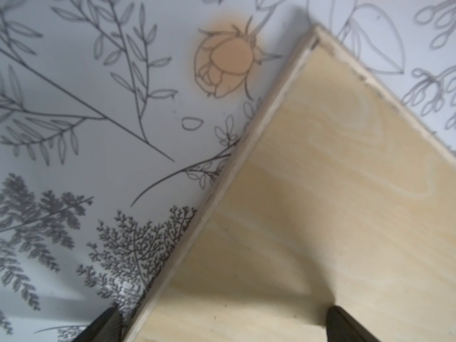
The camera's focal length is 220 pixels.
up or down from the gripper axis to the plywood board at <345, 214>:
up
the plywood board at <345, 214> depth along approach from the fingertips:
1.0cm
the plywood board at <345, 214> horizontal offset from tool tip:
right: 4.8cm
